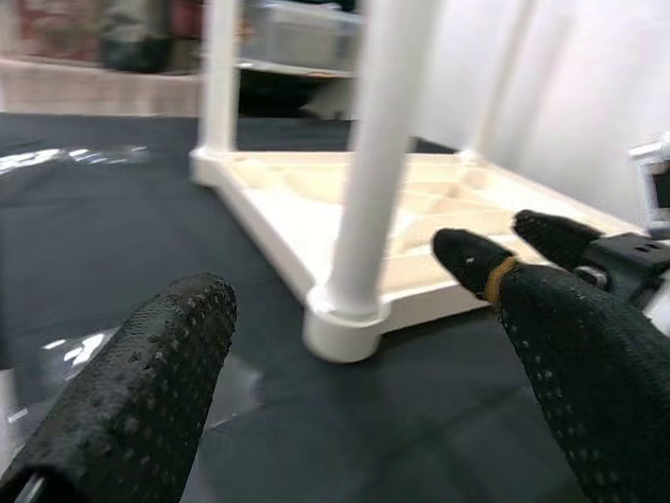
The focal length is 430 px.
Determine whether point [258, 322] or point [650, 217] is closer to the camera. point [650, 217]
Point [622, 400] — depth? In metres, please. 0.061 m
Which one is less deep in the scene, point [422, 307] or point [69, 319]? point [69, 319]
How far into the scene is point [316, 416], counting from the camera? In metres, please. 0.230 m
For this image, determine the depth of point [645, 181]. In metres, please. 0.228 m
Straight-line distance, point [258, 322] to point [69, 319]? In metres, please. 0.115 m
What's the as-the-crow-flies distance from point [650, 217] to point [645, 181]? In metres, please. 0.019 m
